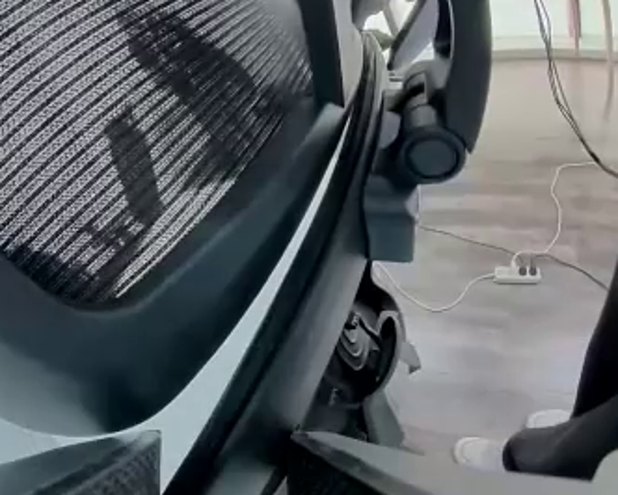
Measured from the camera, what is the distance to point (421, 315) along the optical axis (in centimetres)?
117.0

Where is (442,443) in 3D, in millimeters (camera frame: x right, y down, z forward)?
(501, 641, 837)

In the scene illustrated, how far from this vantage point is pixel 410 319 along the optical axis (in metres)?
1.176

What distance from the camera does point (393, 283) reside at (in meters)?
1.320

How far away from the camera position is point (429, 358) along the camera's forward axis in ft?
3.435

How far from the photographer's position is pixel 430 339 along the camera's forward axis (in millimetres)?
1090

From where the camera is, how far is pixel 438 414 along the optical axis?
906 millimetres

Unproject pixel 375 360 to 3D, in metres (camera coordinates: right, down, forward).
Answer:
(0.092, 0.144, 0.360)

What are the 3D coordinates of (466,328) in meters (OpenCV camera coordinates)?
(0.625, 0.290, 1.064)

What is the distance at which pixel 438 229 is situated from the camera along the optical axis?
141.1 centimetres

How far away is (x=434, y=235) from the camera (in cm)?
139.9

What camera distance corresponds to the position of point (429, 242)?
1.385 metres
